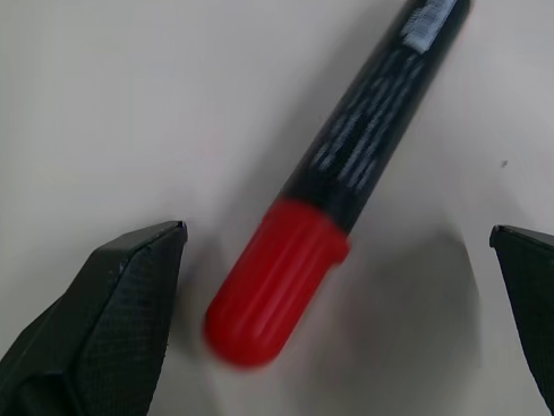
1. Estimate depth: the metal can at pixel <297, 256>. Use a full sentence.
I can't see the metal can here.
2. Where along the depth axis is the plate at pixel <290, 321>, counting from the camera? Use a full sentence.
I can't answer that: there isn't a plate in the photo.
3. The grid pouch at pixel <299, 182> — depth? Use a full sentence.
The camera can't see the grid pouch from here.
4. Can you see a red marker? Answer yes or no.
yes
